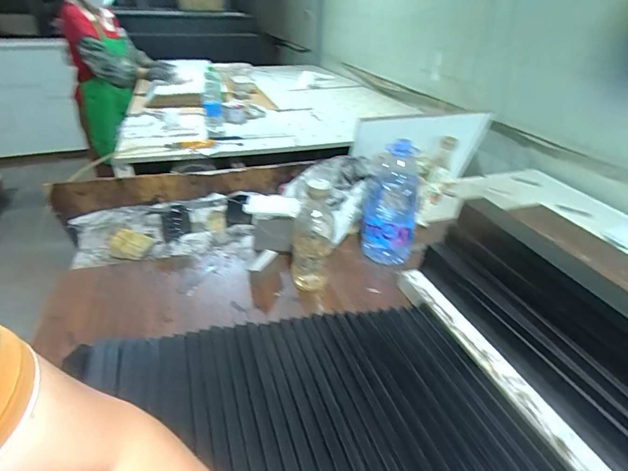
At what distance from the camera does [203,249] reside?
0.801 metres

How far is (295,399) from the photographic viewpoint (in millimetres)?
464

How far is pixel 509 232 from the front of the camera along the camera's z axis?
483mm

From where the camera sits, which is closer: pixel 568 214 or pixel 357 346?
pixel 357 346

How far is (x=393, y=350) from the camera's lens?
529 millimetres

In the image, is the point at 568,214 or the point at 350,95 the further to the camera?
the point at 350,95

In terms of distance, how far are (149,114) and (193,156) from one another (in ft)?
1.730

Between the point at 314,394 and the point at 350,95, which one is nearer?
the point at 314,394

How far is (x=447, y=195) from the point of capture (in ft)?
3.418

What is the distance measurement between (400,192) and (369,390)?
0.379 metres

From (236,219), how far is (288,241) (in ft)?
0.568

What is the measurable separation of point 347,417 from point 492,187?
2.907 feet

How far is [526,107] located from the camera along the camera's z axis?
1.317 metres

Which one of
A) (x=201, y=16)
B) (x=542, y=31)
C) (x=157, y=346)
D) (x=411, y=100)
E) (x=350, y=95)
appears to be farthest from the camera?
(x=201, y=16)

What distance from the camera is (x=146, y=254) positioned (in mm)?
771

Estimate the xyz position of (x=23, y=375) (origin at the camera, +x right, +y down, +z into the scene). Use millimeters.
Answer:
(-161, 77, 203)

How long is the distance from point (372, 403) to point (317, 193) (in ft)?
1.035

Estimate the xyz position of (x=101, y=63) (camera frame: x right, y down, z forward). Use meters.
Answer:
(-1.007, -0.817, 1.742)

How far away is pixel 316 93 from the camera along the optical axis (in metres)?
2.112

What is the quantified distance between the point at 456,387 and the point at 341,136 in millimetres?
1119

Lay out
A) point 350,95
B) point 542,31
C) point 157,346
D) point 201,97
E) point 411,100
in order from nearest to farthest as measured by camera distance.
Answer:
1. point 157,346
2. point 542,31
3. point 201,97
4. point 411,100
5. point 350,95

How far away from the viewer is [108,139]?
216.1 cm

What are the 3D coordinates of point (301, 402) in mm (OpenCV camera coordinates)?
(-15, 210, 462)
